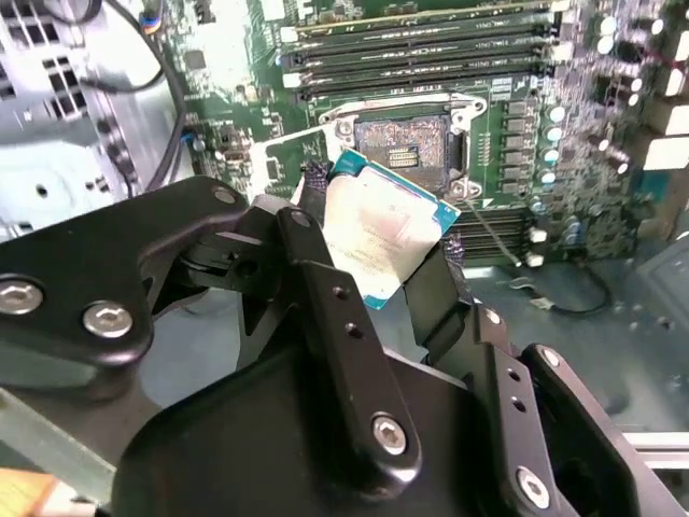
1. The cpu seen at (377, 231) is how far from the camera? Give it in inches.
Around 5.7 in.
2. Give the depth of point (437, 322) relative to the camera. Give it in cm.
Around 13.2 cm.
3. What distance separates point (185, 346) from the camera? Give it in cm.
Around 28.8 cm.
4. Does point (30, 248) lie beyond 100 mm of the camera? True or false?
False.
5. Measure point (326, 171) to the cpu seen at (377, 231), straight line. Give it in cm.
Around 2.6 cm.
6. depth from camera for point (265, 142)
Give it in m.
Around 0.281 m.
